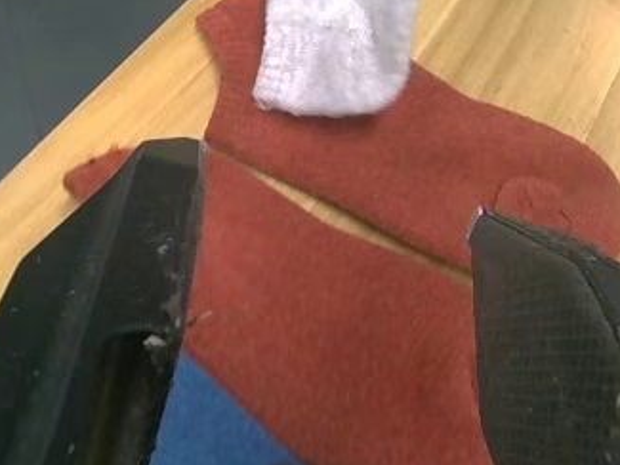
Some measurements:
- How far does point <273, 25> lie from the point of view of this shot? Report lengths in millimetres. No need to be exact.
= 294
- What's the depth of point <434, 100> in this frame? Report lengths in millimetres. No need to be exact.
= 290
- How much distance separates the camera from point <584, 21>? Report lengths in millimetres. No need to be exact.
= 317
